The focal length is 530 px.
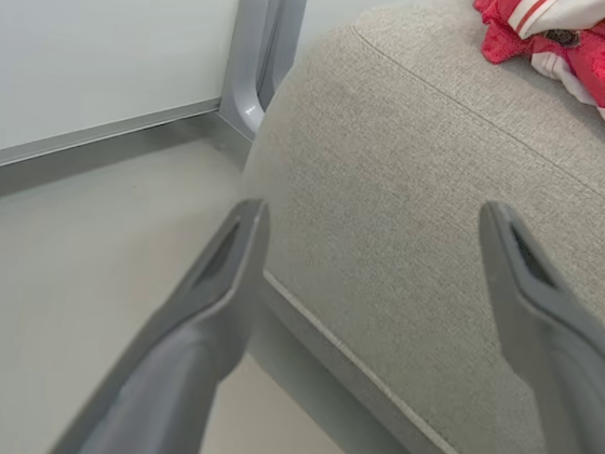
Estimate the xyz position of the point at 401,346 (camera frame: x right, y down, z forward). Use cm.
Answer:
(7.2, 8.5, 37.8)

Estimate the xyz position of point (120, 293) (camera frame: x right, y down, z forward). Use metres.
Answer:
(-0.177, 0.065, 0.545)

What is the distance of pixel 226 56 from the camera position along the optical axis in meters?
0.666

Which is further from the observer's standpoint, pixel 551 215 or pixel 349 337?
pixel 349 337

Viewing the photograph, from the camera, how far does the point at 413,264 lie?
34.6cm

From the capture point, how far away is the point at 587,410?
66 millimetres

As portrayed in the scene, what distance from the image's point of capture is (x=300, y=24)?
2.315 ft

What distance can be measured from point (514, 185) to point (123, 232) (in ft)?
1.432

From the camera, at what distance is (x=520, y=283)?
0.277 ft

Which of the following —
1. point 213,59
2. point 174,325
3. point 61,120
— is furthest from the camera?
point 213,59

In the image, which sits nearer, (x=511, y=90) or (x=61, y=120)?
(x=511, y=90)

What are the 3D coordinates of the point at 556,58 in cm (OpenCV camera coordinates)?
(16.6, -11.0, 32.2)

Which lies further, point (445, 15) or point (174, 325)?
point (445, 15)

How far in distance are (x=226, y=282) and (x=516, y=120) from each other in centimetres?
27.9

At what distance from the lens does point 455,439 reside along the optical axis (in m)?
0.375

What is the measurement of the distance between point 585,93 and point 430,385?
0.224 metres

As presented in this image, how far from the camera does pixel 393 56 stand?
1.158 ft

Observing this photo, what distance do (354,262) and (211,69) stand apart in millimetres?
392

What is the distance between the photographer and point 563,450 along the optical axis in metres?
0.070

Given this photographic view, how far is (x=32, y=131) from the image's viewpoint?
1.784 ft

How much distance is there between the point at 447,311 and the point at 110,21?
0.424 metres

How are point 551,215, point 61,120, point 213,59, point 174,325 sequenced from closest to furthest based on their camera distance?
point 174,325
point 551,215
point 61,120
point 213,59

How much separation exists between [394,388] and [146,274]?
295 mm
